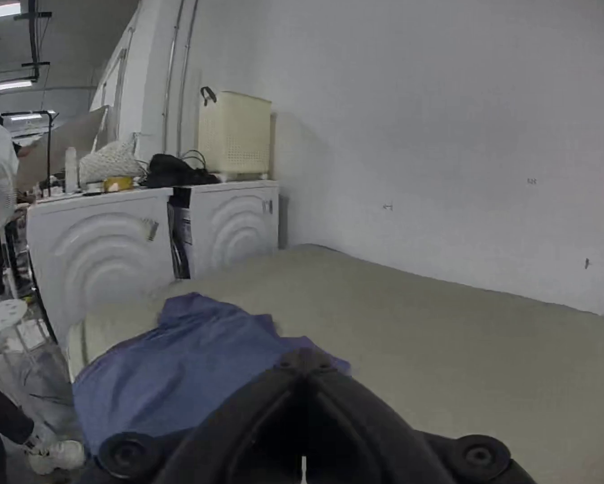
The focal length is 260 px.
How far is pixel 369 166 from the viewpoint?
1.172 m

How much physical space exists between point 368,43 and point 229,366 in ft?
4.760

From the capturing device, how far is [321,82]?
1232mm

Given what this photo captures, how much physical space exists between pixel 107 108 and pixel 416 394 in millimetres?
3187

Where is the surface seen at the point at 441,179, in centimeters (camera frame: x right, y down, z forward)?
(59.8, -26.8, 97.0)

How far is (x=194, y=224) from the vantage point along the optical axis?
1.010m

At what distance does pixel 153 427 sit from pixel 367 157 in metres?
1.256

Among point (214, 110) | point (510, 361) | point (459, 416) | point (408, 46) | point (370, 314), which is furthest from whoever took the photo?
point (214, 110)

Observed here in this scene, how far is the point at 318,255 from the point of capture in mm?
1229

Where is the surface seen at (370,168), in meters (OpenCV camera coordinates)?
(0.330, -0.356, 1.171)

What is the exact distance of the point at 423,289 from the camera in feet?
2.865

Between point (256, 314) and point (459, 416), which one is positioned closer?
point (459, 416)

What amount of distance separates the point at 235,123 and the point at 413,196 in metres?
0.971

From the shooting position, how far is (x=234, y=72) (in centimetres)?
162.8

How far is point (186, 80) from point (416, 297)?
202.7 centimetres

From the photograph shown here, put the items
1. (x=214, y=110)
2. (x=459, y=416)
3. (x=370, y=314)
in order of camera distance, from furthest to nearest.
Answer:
(x=214, y=110), (x=370, y=314), (x=459, y=416)

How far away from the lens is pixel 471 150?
0.861 metres

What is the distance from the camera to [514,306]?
70.0 cm

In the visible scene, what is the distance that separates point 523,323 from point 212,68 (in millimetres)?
2430

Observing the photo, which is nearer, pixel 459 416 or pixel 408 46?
pixel 459 416

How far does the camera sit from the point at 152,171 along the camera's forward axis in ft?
3.147

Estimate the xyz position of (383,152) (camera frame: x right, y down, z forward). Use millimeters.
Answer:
(384, -423, 1112)

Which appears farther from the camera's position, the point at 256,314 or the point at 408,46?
the point at 408,46
